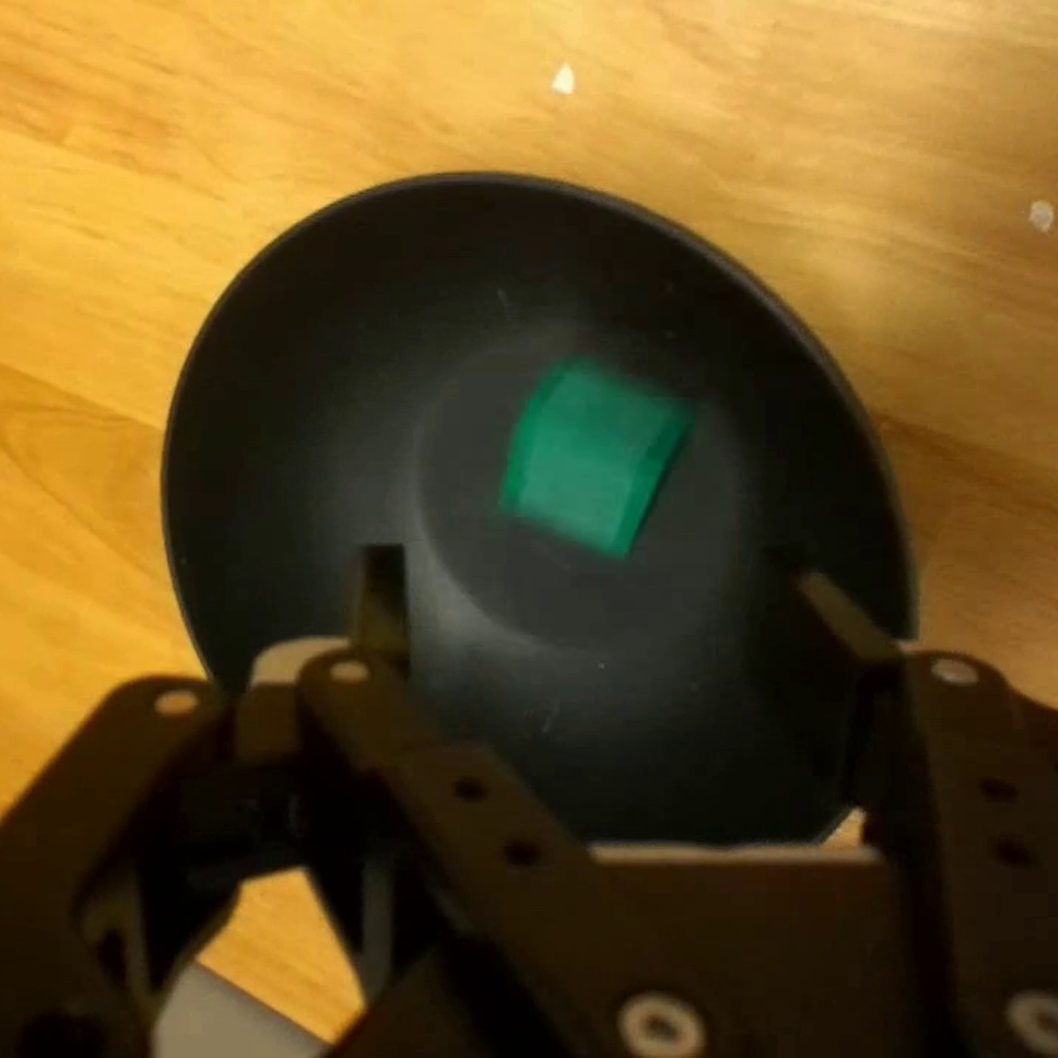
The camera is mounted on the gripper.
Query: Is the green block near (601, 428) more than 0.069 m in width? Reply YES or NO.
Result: NO
